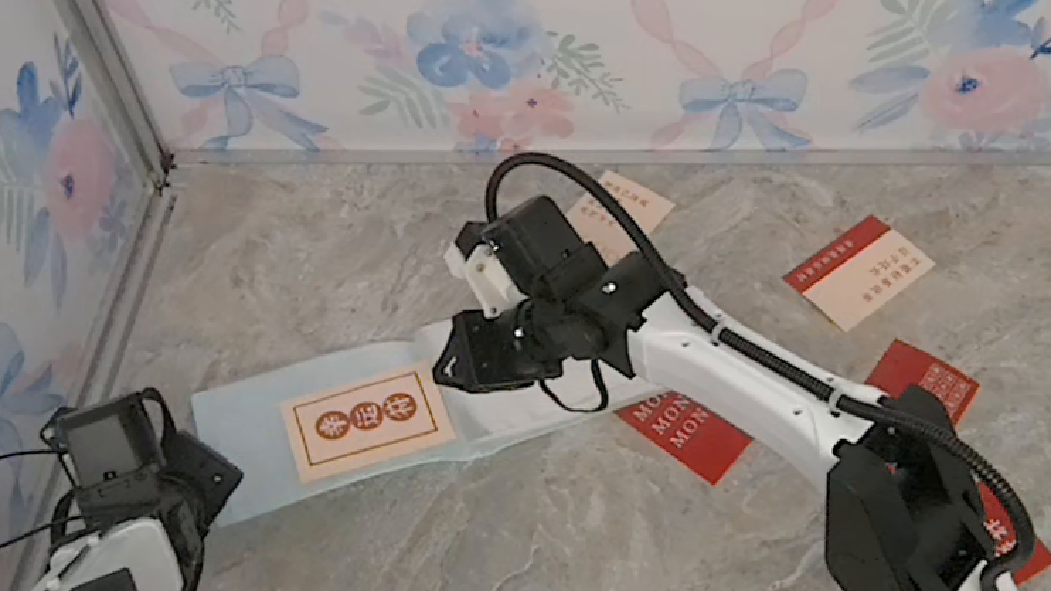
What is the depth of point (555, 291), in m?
0.80
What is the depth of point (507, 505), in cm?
96.3
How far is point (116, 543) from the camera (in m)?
0.62
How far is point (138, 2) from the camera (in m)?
1.10
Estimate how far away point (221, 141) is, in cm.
125.6
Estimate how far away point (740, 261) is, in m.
1.14
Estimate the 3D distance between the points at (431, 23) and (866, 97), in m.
0.49
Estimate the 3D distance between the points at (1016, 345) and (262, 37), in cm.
85.2
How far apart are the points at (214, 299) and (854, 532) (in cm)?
74.3
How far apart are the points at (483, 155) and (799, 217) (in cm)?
37.9
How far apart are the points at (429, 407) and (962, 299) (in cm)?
56.3
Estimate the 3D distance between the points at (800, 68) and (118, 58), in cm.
74.3
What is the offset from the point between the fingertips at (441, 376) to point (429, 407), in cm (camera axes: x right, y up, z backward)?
-1.5, -3.2, -2.9
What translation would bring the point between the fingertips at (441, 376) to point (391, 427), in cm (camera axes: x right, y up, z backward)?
-4.8, -4.8, -1.3
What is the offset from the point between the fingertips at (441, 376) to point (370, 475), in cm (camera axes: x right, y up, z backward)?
-6.2, -8.8, 1.3
